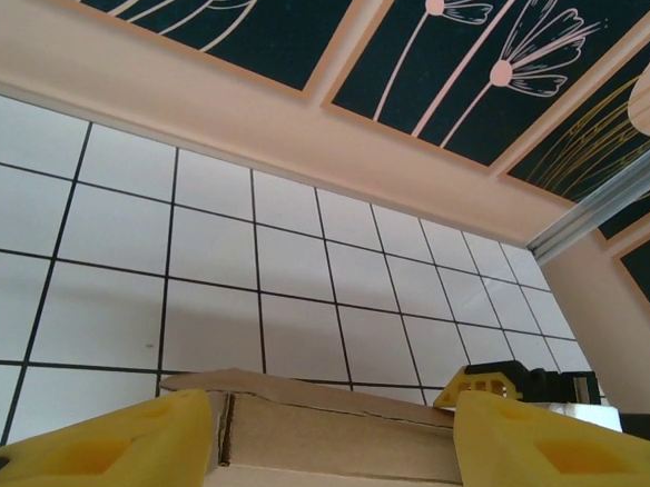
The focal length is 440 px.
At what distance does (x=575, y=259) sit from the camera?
2.858 ft

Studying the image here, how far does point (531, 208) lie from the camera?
2.751ft

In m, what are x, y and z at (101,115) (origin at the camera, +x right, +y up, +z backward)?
(-0.268, 0.155, -0.529)

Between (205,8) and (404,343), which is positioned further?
(404,343)

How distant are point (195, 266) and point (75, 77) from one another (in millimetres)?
269

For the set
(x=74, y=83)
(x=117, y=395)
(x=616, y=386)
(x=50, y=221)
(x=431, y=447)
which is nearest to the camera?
(x=431, y=447)

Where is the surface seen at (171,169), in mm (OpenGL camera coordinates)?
(-185, 89, -532)

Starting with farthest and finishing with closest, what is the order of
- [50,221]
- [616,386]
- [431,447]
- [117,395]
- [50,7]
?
1. [616,386]
2. [50,7]
3. [50,221]
4. [117,395]
5. [431,447]

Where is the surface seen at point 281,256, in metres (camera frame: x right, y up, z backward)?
(-0.053, -0.016, -0.536)

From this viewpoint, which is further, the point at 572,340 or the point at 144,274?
the point at 572,340

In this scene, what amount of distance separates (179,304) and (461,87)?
462 millimetres

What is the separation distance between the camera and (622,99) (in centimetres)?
66.1

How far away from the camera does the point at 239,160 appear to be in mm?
605

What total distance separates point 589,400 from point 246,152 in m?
0.51

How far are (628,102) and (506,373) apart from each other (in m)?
0.61

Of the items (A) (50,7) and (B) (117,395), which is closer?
(B) (117,395)

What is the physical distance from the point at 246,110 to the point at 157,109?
111mm

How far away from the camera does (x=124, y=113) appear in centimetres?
54.8

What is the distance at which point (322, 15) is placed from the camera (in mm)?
500

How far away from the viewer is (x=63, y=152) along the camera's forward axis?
0.47m

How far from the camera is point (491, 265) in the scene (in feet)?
2.53

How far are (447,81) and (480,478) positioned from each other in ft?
1.94

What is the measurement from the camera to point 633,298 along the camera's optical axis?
0.76 metres
